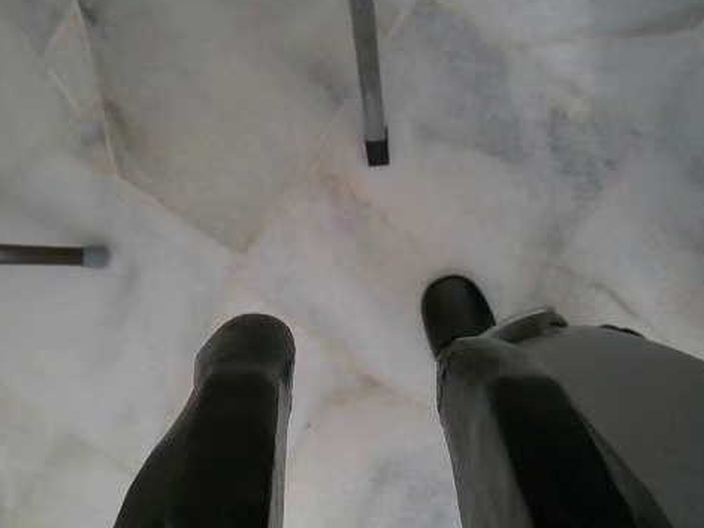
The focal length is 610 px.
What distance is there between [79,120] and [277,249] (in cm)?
27.1

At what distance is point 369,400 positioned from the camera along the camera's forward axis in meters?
0.658

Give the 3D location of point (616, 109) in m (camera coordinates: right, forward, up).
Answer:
(0.264, 0.636, 0.153)

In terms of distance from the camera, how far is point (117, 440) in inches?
27.09

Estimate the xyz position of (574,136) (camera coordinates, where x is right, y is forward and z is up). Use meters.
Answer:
(0.224, 0.639, 0.127)

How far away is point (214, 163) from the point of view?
26.20 inches

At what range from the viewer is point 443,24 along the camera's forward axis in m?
0.645

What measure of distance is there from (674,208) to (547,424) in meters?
0.642

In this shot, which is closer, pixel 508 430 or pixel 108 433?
pixel 508 430

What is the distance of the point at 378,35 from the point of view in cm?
64.9

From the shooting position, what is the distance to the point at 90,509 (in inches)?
27.41

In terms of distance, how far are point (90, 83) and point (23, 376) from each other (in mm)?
352

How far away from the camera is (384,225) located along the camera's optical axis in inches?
25.68

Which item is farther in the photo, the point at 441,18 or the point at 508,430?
the point at 441,18

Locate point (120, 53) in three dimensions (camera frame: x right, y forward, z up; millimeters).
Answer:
(-259, 673, 234)

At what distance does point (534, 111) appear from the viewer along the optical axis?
0.640 m

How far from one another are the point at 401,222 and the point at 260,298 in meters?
0.173

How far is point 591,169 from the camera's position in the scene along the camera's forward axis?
638 millimetres

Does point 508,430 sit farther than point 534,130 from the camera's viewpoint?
No

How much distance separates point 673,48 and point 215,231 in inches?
19.74

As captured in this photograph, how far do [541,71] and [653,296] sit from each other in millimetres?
256
